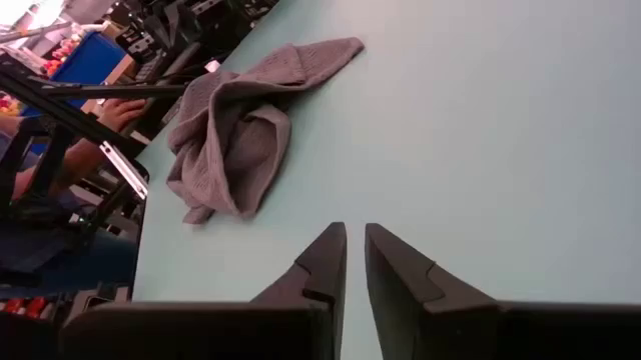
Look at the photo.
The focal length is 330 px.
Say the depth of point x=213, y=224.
Its depth is about 40.6 cm.
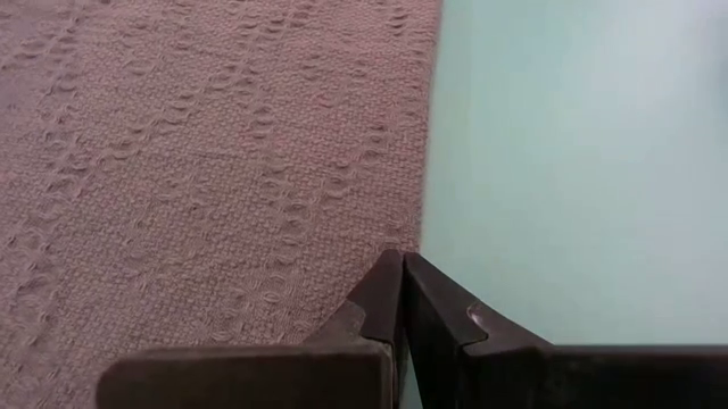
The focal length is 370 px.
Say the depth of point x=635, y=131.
Its depth is about 13.3 cm.
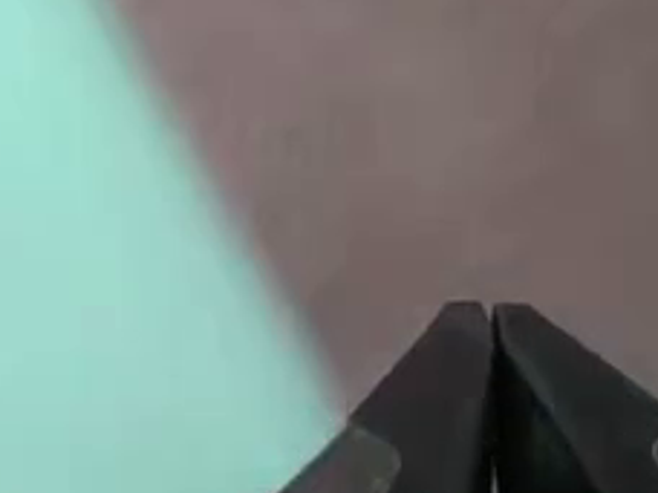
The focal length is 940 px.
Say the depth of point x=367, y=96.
Its depth is about 18.8 cm.
